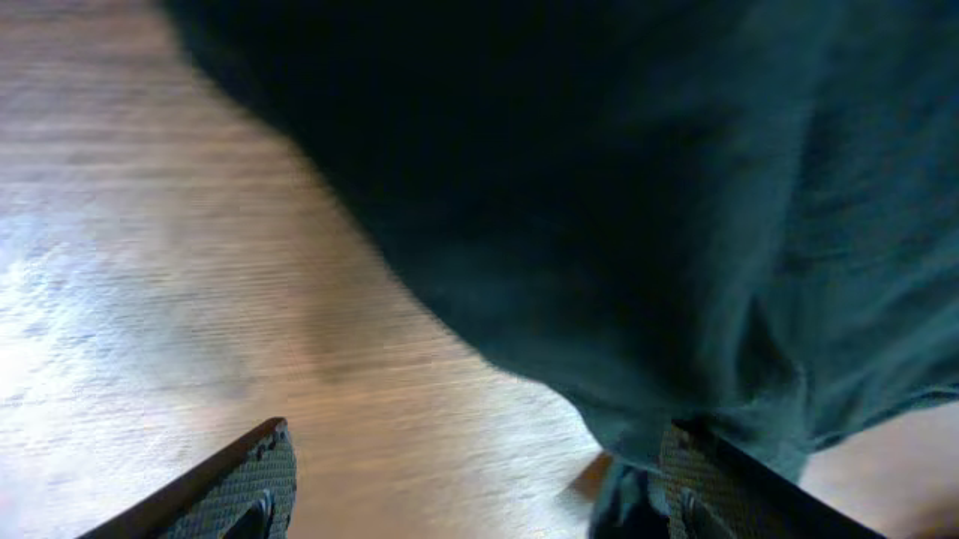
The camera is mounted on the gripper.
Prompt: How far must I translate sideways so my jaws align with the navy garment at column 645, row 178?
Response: 1.2 in right

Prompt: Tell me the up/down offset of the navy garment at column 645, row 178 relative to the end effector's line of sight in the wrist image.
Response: 1.9 in up

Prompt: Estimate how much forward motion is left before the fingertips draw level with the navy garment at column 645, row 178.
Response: 0.7 in

